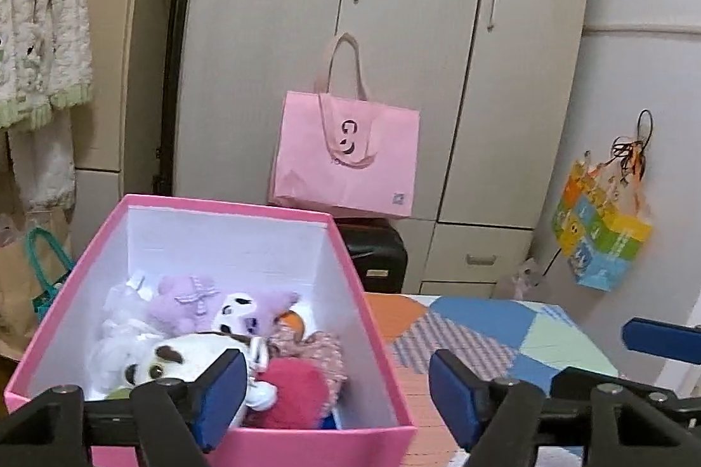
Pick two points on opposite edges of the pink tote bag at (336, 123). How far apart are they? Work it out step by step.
Actual span ≈ 31.5 cm
Opposite edges: (283, 114), (417, 137)
Span in pixels = √((417 - 283)² + (137 - 114)²) = 136 px
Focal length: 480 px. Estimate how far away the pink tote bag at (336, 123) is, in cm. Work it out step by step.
Distance = focal length × actual span / span in pixels = 480 × 31.5 / 136 = 111.2 cm
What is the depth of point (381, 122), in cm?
106.7
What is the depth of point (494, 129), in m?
1.212
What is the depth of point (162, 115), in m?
1.307
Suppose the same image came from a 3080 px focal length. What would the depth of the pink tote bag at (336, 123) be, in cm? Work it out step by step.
Distance = focal length × actual span / span in pixels = 3080 × 31.5 / 136 = 713.4 cm
